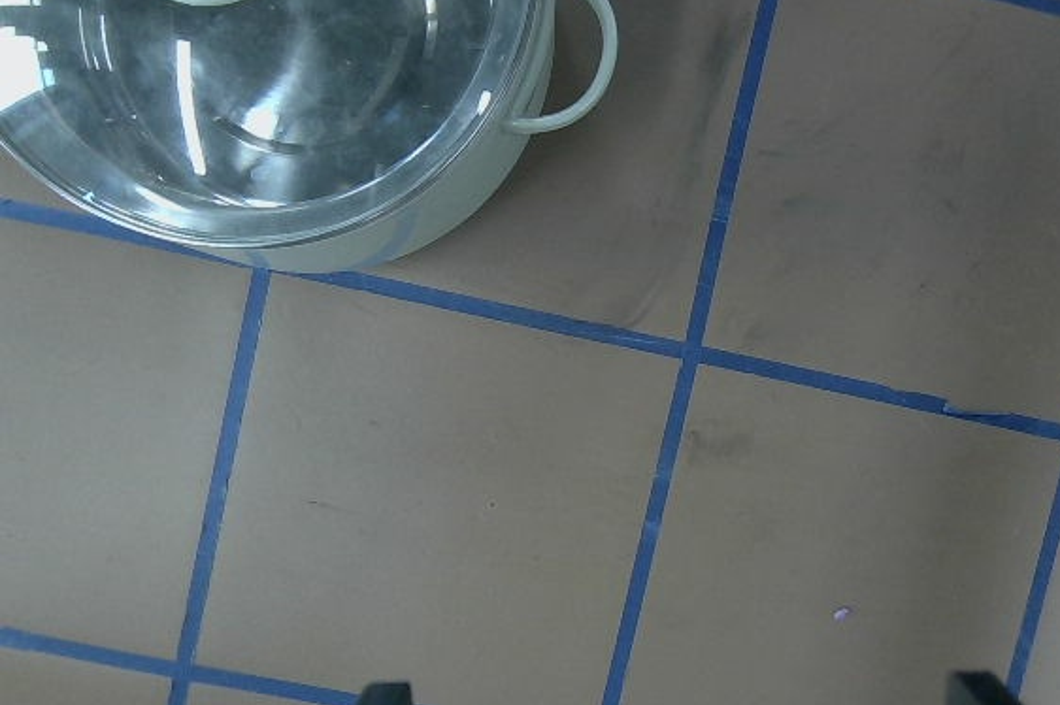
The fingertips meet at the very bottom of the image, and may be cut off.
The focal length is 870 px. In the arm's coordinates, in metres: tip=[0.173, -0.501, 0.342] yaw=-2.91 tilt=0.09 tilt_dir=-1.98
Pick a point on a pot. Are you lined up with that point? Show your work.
Pot: pixel (283, 95)
Where the gripper would land: (599, 463)
Gap right in the picture ≈ -0.148 m
Gap up in the picture ≈ 0.187 m
Picture right, in the arm's axes = (cos(yaw), sin(yaw)) = (cos(-2.91), sin(-2.91)) = (-0.973, -0.230)
Picture up, in the arm's axes = (-sin(yaw), cos(yaw)) = (0.230, -0.973)
Move = gap right × picture right + gap up × picture up = -0.148 × (-0.973, -0.230) + 0.187 × (0.230, -0.973) = (0.187, -0.148) m
Target = tip + move = (0.173, -0.501) + (0.187, -0.148) = (0.360, -0.649) m
Length of the move = √(0.187² + (-0.148)²) = 0.238 m
Lined up (within 0.02 m)? 0.238 ≥ 0.02, so no
